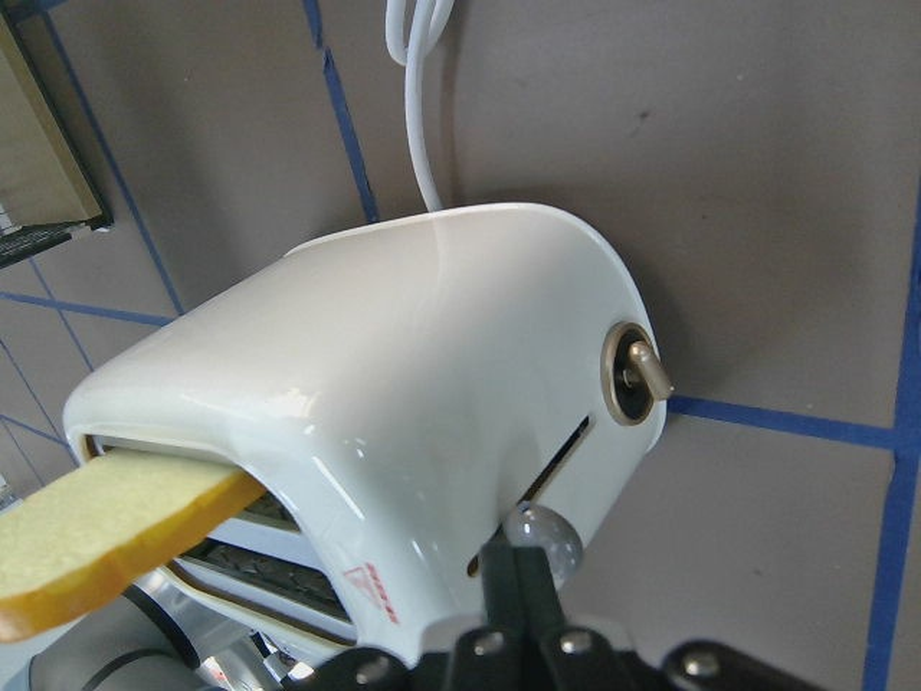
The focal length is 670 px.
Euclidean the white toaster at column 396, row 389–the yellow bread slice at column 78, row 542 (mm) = 112
